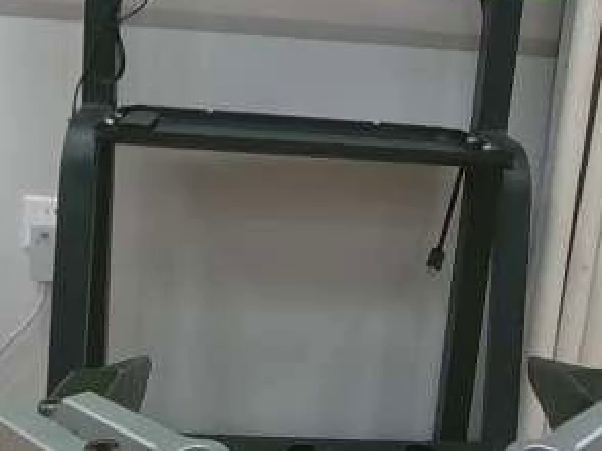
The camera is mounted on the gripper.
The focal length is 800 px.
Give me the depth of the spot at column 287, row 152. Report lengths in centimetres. Around 88.5 centimetres.
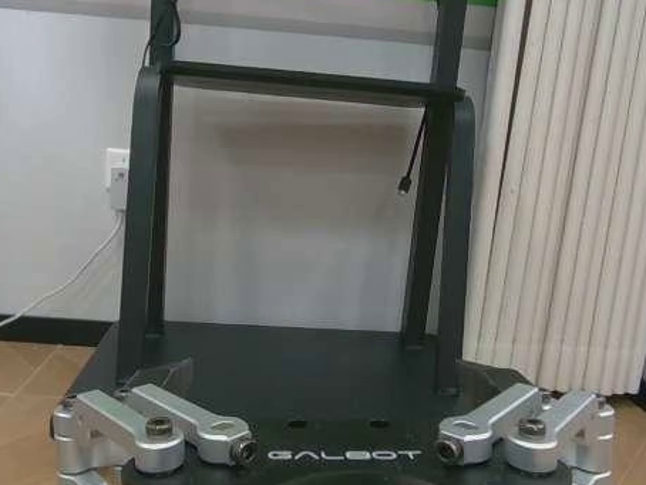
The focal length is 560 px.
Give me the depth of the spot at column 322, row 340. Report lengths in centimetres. Around 113.6 centimetres.
